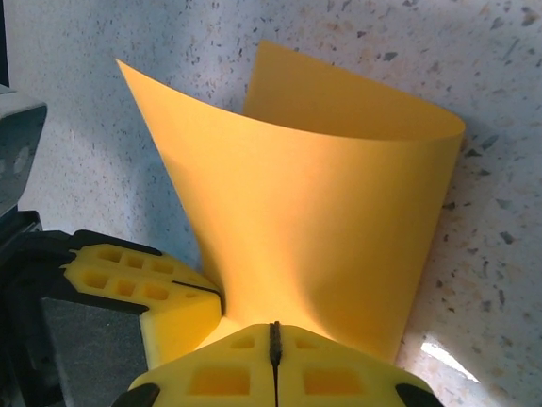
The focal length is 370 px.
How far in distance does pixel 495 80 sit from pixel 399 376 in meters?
0.064

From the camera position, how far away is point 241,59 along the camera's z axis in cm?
14.1

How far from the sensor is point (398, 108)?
95 mm

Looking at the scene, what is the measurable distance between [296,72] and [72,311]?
0.110 metres

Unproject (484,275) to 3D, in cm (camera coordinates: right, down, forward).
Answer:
(4.9, 1.6, 8.4)

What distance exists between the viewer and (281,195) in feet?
0.303

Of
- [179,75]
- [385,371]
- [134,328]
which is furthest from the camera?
[179,75]

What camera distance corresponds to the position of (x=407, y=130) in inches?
3.70

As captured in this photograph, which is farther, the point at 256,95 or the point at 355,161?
the point at 256,95

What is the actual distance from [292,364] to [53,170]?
0.403 metres

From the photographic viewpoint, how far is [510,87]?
7.7cm

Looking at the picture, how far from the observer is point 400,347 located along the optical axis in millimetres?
102

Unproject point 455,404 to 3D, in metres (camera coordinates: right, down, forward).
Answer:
(0.046, 0.050, 0.091)

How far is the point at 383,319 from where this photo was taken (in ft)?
0.312

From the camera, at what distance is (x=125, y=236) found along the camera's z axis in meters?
0.249

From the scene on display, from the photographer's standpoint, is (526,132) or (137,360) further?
(137,360)

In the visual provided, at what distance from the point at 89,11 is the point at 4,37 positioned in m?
0.398

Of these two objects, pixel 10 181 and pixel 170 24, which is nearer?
pixel 10 181

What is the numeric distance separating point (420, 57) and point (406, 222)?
0.041 m

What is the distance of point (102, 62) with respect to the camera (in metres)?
0.252

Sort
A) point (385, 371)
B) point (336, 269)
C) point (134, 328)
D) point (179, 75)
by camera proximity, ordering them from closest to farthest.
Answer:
1. point (385, 371)
2. point (336, 269)
3. point (134, 328)
4. point (179, 75)

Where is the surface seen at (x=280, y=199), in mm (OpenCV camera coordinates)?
(2, -1, 93)

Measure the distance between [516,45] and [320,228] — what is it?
0.184ft
